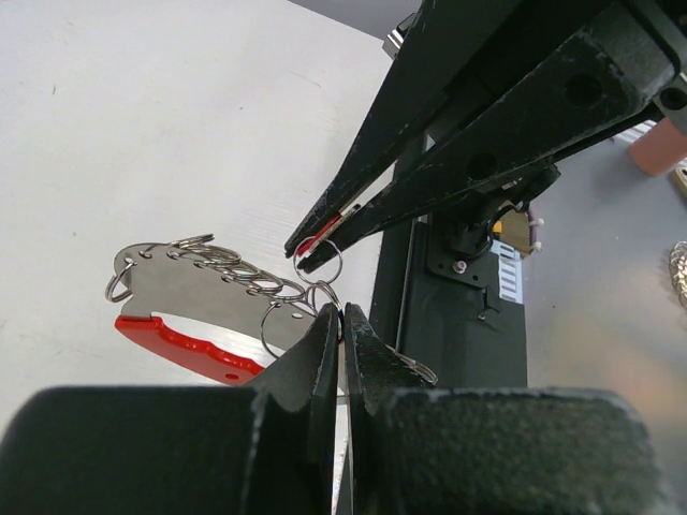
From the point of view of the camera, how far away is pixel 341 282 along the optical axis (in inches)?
15.61

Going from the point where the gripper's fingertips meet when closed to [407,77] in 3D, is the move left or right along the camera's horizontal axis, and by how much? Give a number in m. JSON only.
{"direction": "right", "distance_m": 0.019}

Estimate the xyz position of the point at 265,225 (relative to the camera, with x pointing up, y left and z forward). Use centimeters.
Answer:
(3.6, 7.5, 39.7)

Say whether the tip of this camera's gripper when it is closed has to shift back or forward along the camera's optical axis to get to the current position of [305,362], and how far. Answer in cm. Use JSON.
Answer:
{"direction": "back", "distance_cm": 5.8}

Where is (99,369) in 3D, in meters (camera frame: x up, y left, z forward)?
(-0.077, 0.179, 0.303)

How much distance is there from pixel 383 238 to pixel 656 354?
0.340 metres

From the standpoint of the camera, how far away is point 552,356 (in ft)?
1.395

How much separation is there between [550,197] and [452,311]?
24.0 cm

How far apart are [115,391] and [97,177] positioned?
15.64 inches

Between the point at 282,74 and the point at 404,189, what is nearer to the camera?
the point at 404,189

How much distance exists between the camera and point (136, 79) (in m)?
0.426

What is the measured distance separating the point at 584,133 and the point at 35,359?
35.1 cm

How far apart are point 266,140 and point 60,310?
0.247 m

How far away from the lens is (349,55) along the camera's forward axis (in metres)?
0.546

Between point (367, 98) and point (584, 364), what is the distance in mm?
389

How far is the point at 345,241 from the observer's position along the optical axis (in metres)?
0.153

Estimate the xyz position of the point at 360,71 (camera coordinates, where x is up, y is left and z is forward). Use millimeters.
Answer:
(246, -19, 536)

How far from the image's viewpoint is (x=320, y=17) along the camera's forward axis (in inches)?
22.13

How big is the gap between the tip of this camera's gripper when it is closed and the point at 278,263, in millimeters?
242

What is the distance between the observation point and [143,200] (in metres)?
0.371

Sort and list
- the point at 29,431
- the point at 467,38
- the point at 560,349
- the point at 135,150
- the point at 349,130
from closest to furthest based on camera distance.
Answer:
the point at 29,431, the point at 467,38, the point at 135,150, the point at 560,349, the point at 349,130

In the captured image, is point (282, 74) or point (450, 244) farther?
point (282, 74)

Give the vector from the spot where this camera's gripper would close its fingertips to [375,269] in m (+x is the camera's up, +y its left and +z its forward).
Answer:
(0.012, -0.031, 0.263)

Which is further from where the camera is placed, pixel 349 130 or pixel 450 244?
pixel 349 130

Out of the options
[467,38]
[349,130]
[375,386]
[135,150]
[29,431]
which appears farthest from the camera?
[349,130]

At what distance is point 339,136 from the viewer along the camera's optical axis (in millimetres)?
475

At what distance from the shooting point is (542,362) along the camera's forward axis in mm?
419
